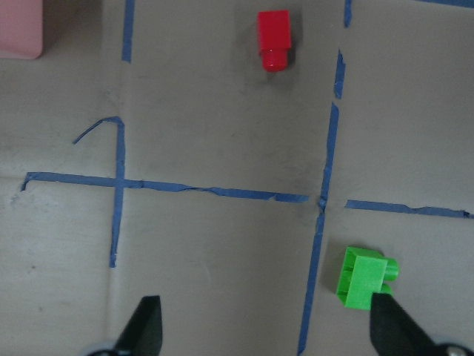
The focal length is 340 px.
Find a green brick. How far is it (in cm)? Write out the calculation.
Position in the image: (364, 279)
Edge pixels: (360, 309), (374, 250)
Span in the image = √((374 − 360)² + (309 − 250)²) = 61 px
True span ≈ 6.9 cm
Distance from the camera = focal length × true span / span in the image = 340 × 6.9 / 61 = 38.5 cm
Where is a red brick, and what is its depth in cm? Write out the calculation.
Position in the image: (274, 37)
Edge pixels: (258, 42), (291, 40)
Span in the image = √((291 − 258)² + (42 − 40)²) = 33 px
True span ≈ 3.3 cm
Distance from the camera = focal length × true span / span in the image = 340 × 3.3 / 33 = 34.0 cm
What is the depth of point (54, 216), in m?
0.399
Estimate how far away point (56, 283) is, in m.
0.411
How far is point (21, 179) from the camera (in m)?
0.392
